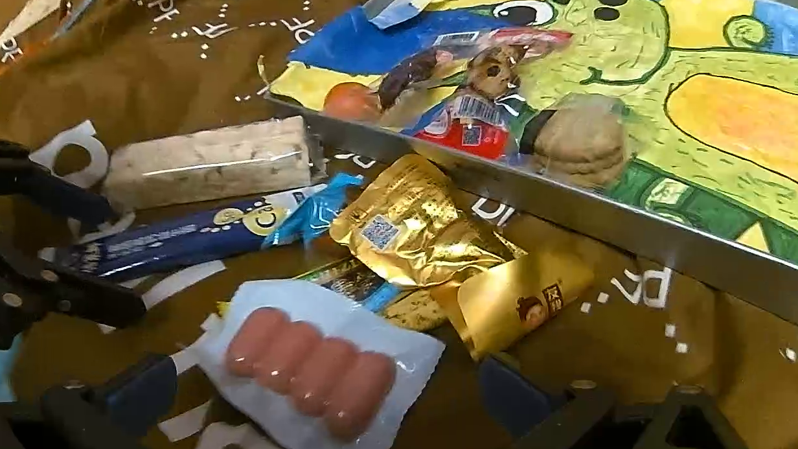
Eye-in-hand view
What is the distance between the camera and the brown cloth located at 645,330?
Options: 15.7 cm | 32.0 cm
15.7 cm
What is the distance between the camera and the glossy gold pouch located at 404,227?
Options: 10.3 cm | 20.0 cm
20.0 cm
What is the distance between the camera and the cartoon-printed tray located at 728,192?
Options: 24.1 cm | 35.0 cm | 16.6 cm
16.6 cm
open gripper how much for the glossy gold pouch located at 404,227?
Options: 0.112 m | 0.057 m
0.057 m
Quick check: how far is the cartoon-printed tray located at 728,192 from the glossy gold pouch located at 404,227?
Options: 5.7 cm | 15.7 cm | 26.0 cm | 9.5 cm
15.7 cm
